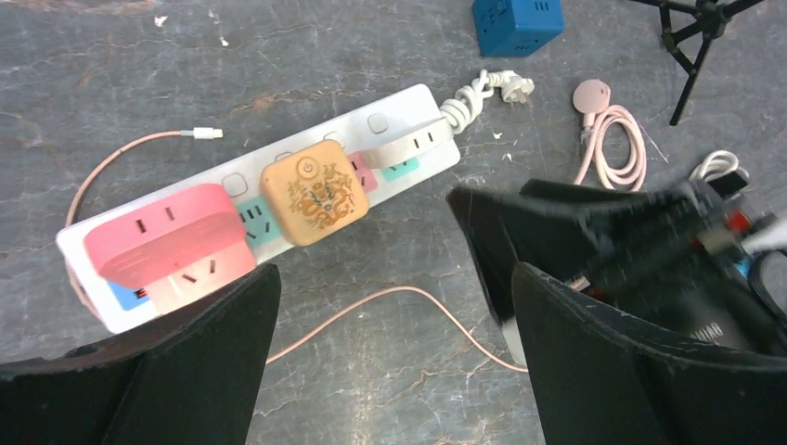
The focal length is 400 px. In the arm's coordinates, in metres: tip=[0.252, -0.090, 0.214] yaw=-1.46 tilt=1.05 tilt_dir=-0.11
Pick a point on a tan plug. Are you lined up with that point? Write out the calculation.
Tan plug: at (313, 191)
Going straight down, the gripper lands at: (311, 275)
Error right in the picture ≈ -0.014 m
Error up in the picture ≈ 0.053 m
Picture right, in the arm's axes = (cos(yaw), sin(yaw)) = (cos(-1.46), sin(-1.46)) = (0.111, -0.994)
Picture up, in the arm's axes = (-sin(yaw), cos(yaw)) = (0.994, 0.111)
Move = error right · picture right + error up · picture up = -0.014 · (0.111, -0.994) + 0.053 · (0.994, 0.111) = (0.051, 0.020) m
Goal = tip + move = (0.252, -0.090) + (0.051, 0.020) = (0.303, -0.070) m
Distance to move = √(0.051² + 0.020²) = 0.055 m
Lined up (within 0.02 m)? 0.055 ≥ 0.02, so no
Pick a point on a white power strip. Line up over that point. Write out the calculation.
White power strip: at (408, 103)
Going straight down, the gripper lands at: (311, 275)
Error right in the picture ≈ 0.075 m
Error up in the picture ≈ 0.149 m
Picture right, in the arm's axes = (cos(yaw), sin(yaw)) = (cos(-1.46), sin(-1.46)) = (0.111, -0.994)
Picture up, in the arm's axes = (-sin(yaw), cos(yaw)) = (0.994, 0.111)
Move = error right · picture right + error up · picture up = 0.075 · (0.111, -0.994) + 0.149 · (0.994, 0.111) = (0.156, -0.058) m
Goal = tip + move = (0.252, -0.090) + (0.156, -0.058) = (0.408, -0.148) m
Distance to move = √(0.156² + (-0.058)²) = 0.166 m
Lined up already (within 0.02 m)? 0.166 ≥ 0.02, so no
